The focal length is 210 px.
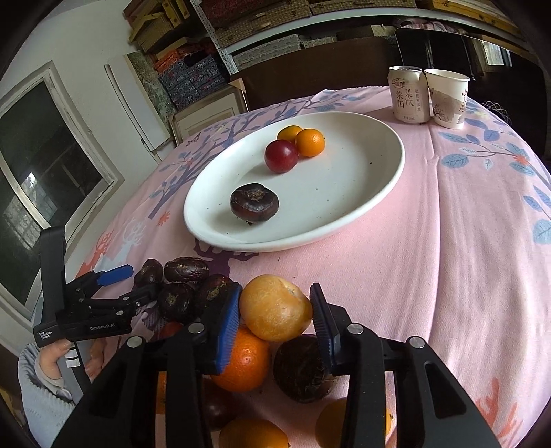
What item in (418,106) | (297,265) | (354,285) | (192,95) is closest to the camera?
(354,285)

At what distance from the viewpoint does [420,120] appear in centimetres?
23.3

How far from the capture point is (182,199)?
0.33m

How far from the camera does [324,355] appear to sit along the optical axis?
0.238ft

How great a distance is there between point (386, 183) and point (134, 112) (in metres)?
1.59

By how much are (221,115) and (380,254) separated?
128.6 centimetres

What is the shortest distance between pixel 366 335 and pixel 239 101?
126.1 cm

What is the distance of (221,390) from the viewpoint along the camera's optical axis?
0.355 feet

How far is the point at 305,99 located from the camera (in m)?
0.44

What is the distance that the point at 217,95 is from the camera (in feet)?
3.39

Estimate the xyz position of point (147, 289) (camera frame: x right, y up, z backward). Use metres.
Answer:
(-0.132, -0.055, -0.183)

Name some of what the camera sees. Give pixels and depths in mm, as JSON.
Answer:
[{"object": "white plate", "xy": [378, 192], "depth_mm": 135}, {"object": "pale orange fruit", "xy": [275, 306], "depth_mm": 103}, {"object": "desk", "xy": [447, 275], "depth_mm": 110}]

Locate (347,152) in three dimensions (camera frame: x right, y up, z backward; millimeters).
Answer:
(87, 102, -237)

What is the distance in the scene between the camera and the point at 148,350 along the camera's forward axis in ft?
0.21

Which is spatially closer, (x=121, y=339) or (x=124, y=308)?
(x=124, y=308)

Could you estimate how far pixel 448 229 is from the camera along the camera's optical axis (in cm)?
12.9

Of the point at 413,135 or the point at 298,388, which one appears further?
the point at 413,135

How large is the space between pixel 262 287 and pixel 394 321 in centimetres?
8.6
